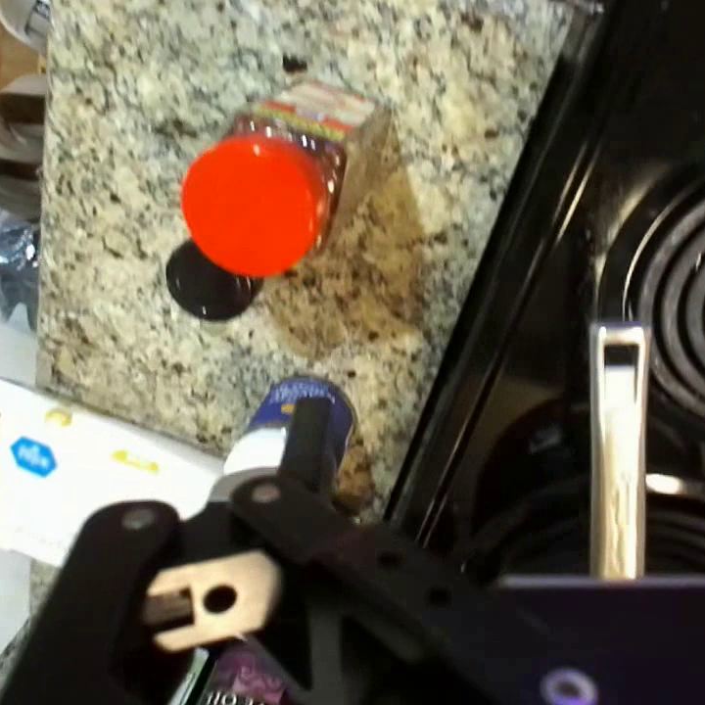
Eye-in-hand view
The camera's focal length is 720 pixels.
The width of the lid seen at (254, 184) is 5.7cm.
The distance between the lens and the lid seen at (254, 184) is 27.4cm.
